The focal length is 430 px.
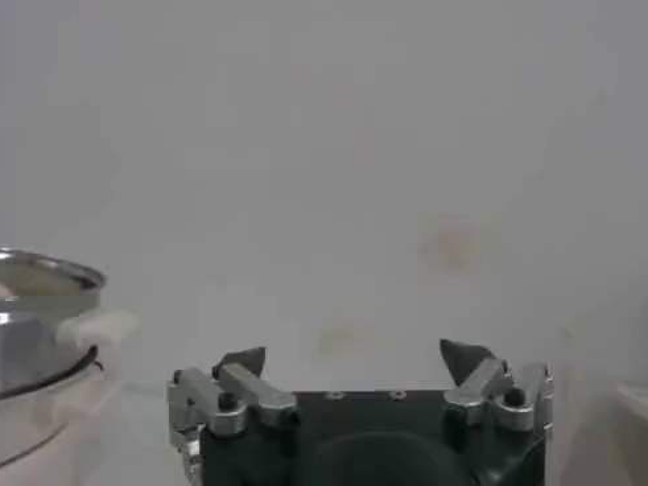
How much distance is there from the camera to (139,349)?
2.321 ft

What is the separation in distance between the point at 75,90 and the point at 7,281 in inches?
14.22

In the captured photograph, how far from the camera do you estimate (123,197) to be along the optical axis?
2.319 feet

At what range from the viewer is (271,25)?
67.4cm

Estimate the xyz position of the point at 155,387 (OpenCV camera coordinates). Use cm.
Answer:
(-27.5, 23.6, 70.3)

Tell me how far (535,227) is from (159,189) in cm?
59.9

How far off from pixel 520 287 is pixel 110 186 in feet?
2.218

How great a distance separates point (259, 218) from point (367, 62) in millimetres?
294

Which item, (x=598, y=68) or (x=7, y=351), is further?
(x=598, y=68)

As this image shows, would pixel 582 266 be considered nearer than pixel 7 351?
No

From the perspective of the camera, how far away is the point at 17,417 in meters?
0.331

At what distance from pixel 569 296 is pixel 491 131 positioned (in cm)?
28.4

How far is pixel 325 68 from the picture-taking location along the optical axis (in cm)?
66.9

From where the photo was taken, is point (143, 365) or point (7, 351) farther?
point (143, 365)

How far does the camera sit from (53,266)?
50.0 centimetres

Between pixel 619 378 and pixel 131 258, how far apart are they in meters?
0.807

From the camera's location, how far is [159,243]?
705 mm

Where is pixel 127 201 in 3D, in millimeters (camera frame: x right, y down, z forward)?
(-319, -67, 707)

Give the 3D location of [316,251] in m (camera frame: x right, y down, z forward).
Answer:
(-0.012, 0.014, 0.681)

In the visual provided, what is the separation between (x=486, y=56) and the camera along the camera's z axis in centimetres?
65.1

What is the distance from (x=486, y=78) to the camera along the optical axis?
0.652 meters
